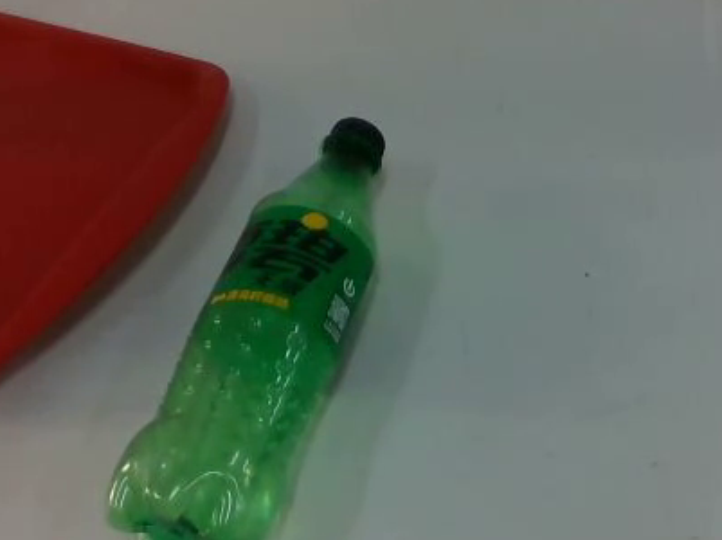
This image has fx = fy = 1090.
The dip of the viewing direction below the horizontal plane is 45°.
